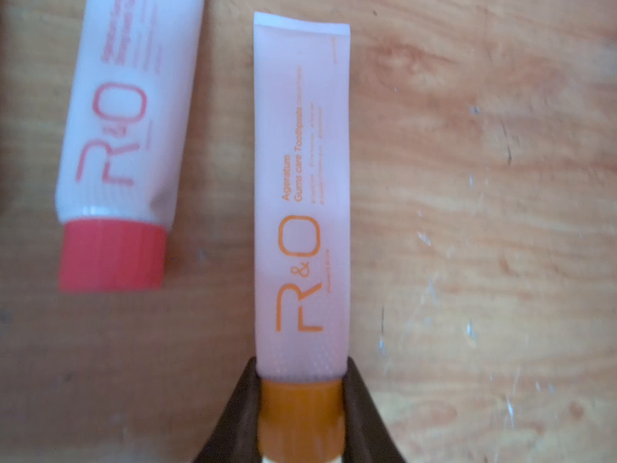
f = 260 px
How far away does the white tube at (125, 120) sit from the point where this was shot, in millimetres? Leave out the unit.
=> 82
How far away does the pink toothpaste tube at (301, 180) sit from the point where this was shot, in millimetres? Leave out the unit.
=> 89
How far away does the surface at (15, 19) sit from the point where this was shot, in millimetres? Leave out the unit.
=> 95
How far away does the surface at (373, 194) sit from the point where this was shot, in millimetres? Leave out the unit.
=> 133
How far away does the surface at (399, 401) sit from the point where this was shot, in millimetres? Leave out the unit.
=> 123
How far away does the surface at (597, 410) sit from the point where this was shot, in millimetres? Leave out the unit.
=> 157
